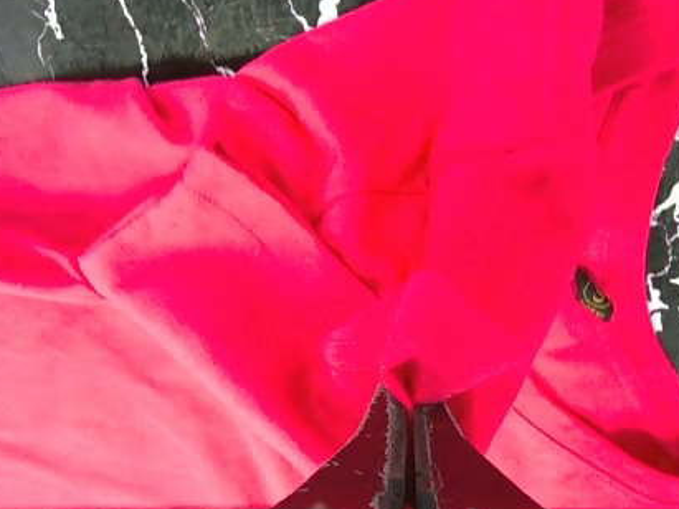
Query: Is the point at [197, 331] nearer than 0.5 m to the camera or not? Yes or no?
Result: yes
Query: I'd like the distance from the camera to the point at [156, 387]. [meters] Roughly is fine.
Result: 0.31 m
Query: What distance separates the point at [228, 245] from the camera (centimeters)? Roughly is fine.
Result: 25 cm
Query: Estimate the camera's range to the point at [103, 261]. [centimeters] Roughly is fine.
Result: 27 cm
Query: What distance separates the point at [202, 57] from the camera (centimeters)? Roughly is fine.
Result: 25 cm
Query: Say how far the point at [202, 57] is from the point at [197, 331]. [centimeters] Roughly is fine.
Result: 10 cm
